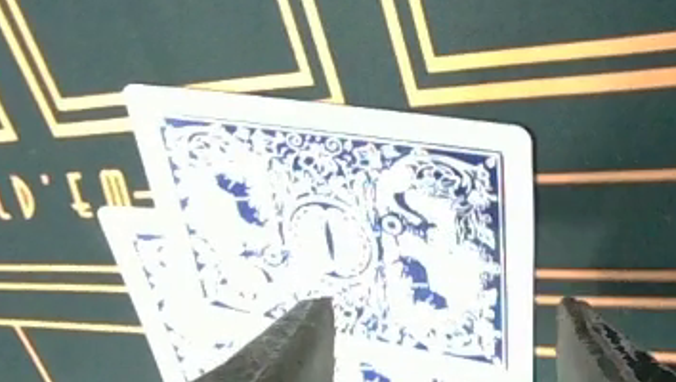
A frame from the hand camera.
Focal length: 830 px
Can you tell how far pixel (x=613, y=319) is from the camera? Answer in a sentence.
The distance from the camera to pixel (x=613, y=319) comes out to 6 inches.
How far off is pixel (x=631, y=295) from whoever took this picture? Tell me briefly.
From the lens, pixel (x=631, y=295) is about 6 inches away.
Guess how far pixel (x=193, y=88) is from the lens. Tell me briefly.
Pixel (x=193, y=88) appears at a camera distance of 7 inches.
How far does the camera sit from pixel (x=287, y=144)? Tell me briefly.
The distance from the camera to pixel (x=287, y=144) is 7 inches.
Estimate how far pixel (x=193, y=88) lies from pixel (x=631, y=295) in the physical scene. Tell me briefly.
Straight-line distance, pixel (x=631, y=295) to pixel (x=193, y=88): 4 inches.
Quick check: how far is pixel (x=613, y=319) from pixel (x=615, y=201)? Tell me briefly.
The Euclidean distance from pixel (x=613, y=319) to pixel (x=615, y=201) measures 1 inch.
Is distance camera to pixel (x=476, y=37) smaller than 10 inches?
yes
